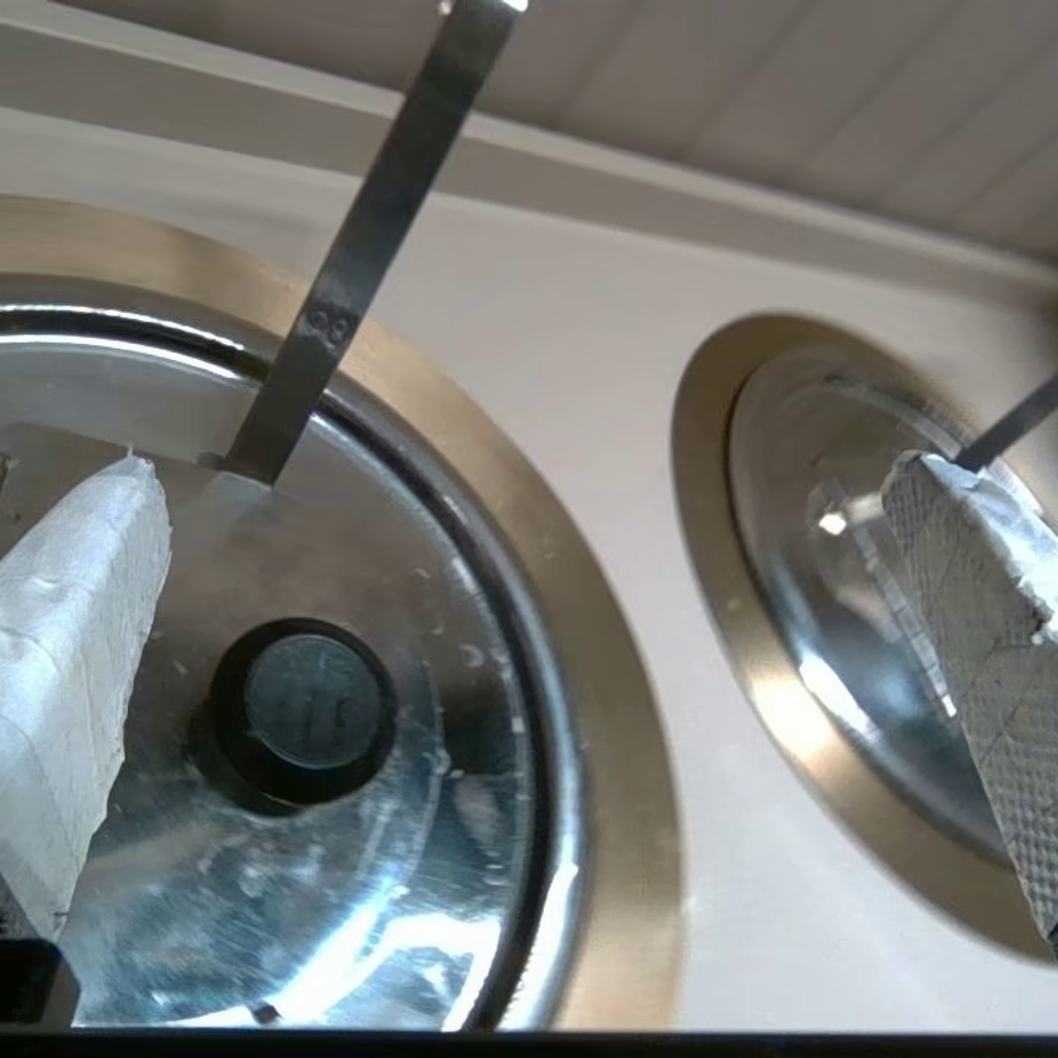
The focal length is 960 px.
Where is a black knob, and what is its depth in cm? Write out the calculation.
Position in the image: (300, 703)
Opposite edges: (209, 711), (394, 711)
Apparent size = 394 - 209 = 185 px
Actual size ≈ 4.4 cm
Depth = focal length × actual size / apparent size = 960 × 4.4 / 185 = 22.8 cm
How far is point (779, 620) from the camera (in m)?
0.348
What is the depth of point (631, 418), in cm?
37.2
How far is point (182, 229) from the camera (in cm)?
29.7
